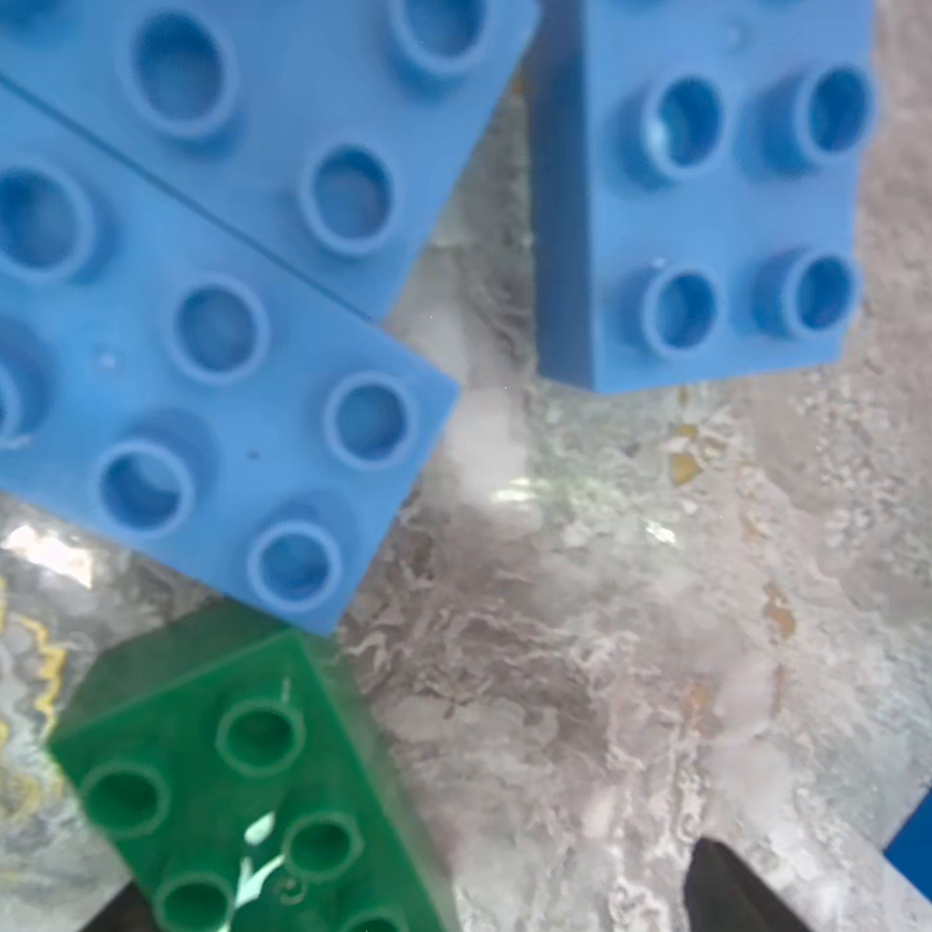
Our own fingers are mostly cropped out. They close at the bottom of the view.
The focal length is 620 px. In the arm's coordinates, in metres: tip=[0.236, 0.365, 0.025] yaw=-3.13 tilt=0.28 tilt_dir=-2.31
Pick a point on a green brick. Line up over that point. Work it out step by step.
Green brick: at (354, 907)
Where the gripper would land: (440, 880)
Error right in the image ≈ -0.014 m
Error up in the image ≈ 0.011 m, after correcting for the viewing angle (in raw pixels, the point is below the landing spot)
Image right, in the arm's axes = (cos(yaw), sin(yaw)) = (cos(-3.13), sin(-3.13)) = (-1.000, -0.012)
Image up, in the arm's axes = (-sin(yaw), cos(yaw)) = (0.012, -1.000)
Move = error right × image right + error up × image up = -0.014 × (-1.000, -0.012) + 0.011 × (0.012, -1.000) = (0.014, -0.011) m
Target = tip + move = (0.236, 0.365) + (0.014, -0.011) = (0.250, 0.354) m
Distance to move = √(0.014² + (-0.011)²) = 0.018 m
Lined up before the move (within 0.02 m)? 0.018 < 0.02, so yes
